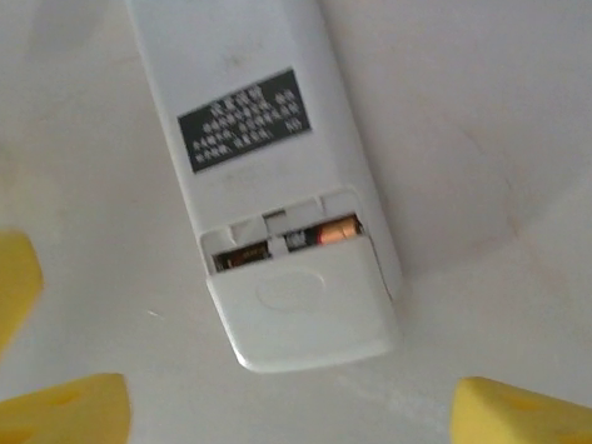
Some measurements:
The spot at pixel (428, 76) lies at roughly 133 mm from the camera.
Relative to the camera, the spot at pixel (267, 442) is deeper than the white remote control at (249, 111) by 31 mm.
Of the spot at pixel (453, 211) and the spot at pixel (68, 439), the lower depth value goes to the spot at pixel (68, 439).
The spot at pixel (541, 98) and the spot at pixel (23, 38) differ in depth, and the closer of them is the spot at pixel (541, 98).
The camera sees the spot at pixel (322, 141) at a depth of 126 mm.
